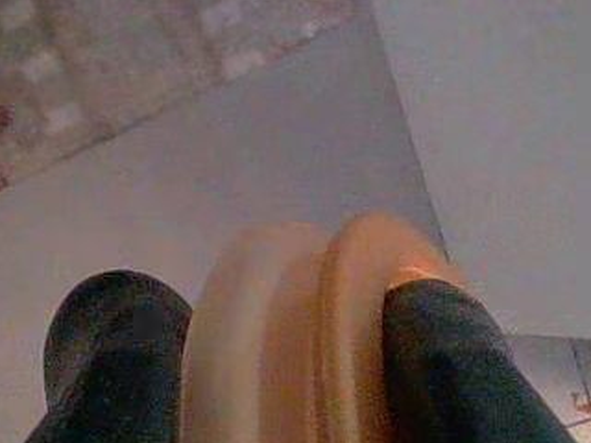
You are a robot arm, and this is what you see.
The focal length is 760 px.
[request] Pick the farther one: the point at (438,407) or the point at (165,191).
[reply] the point at (165,191)
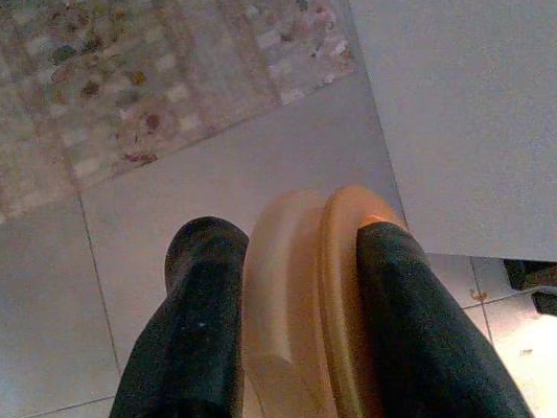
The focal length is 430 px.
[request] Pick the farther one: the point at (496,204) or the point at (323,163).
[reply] the point at (323,163)
